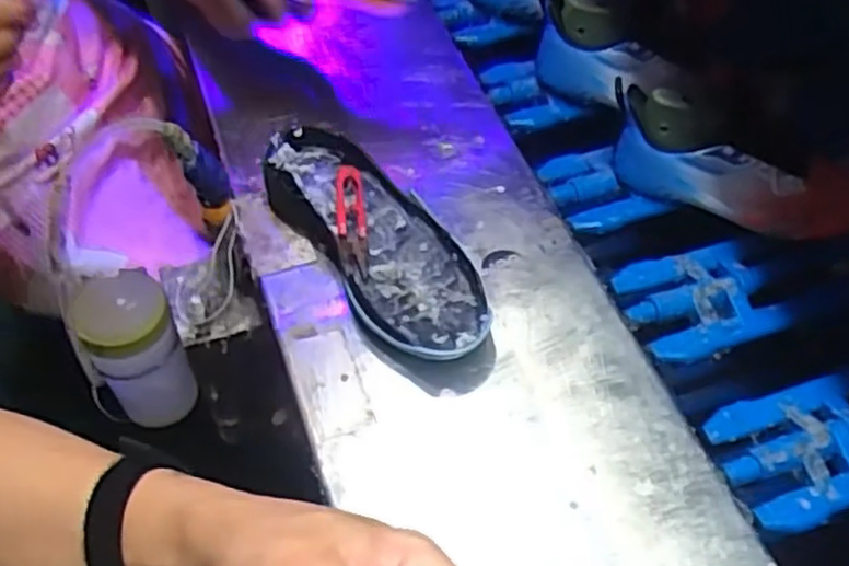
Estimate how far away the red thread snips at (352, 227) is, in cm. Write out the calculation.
Edges: (347, 163), (355, 273)
Real span ≈ 8.2 cm
Apparent span = sqrt((355 - 347)^2 + (273 - 163)^2) = 110 px
Focal length ≈ 800 px
Depth = focal length * real span / apparent span = 800 * 8.2 / 110 = 59.6 cm
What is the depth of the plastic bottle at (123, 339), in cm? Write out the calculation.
Edges: (103, 274), (159, 428)
Real span ≈ 13.6 cm
Apparent span = sqrt((159 - 103)^2 + (428 - 274)^2) = 164 px
Depth = focal length * real span / apparent span = 800 * 13.6 / 164 = 66.3 cm
